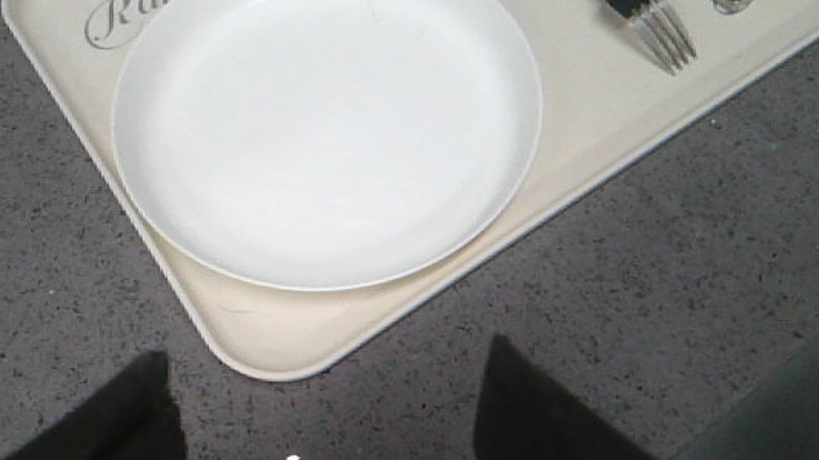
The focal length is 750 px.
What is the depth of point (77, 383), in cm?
29.0
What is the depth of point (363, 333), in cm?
28.4
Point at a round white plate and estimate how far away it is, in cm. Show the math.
Position in the image: (326, 114)
Edge pixels: (114, 116), (540, 116)
Span in pixels = 540 - 114 = 426 px
Physical span: about 18.0 cm
Distance from the camera = focal length * physical span / span in pixels = 750 * 18.0 / 426 = 31.7 cm
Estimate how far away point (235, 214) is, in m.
0.32
